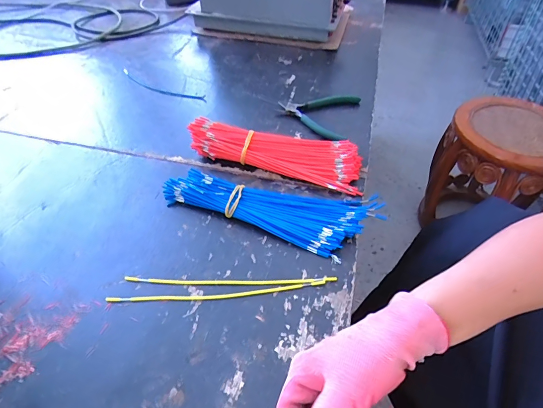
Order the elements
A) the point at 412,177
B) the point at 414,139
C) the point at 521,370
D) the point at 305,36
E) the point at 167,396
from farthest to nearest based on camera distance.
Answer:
the point at 414,139
the point at 412,177
the point at 305,36
the point at 521,370
the point at 167,396

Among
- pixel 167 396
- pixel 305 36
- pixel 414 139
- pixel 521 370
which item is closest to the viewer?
pixel 167 396

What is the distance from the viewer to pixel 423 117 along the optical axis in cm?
163.8

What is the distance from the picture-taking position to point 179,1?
979 millimetres

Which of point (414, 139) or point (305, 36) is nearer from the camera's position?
point (305, 36)

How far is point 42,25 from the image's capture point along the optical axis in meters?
0.884

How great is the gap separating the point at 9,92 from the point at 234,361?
2.126 feet

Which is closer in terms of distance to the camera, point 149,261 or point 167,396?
point 167,396

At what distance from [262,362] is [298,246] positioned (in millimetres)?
139

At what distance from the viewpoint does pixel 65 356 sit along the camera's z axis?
351 millimetres

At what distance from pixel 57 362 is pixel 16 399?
3.8 centimetres

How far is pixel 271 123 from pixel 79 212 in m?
0.311

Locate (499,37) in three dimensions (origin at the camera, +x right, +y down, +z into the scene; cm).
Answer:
(103.2, -75.3, 155.2)

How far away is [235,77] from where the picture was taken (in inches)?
27.87

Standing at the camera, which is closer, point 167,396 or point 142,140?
point 167,396

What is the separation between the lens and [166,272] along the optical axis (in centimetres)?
41.1

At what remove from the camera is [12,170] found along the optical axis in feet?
1.725

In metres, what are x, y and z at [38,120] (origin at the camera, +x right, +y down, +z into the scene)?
(-0.380, -0.138, 0.622)

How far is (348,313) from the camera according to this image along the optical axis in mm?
365

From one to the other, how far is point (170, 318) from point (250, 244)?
11.9 cm

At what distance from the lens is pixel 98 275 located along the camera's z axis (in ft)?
1.341

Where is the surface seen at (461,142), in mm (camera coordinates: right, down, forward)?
(487, -157, 885)

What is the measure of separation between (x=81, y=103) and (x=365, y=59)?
55.4 cm
